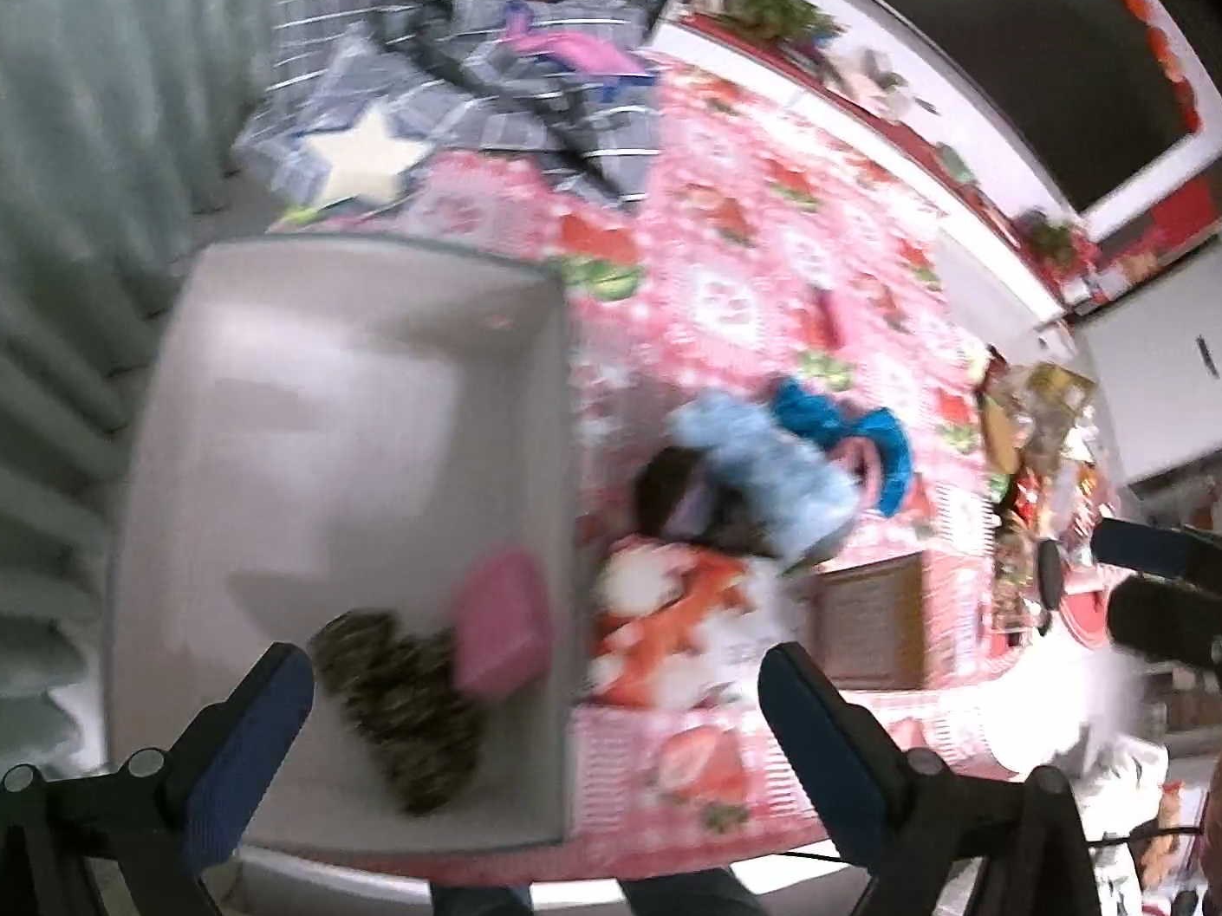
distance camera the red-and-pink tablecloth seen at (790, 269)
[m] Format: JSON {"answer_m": 0.472}
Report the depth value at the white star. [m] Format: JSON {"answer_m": 0.338}
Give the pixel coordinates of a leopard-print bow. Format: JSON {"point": [400, 707]}
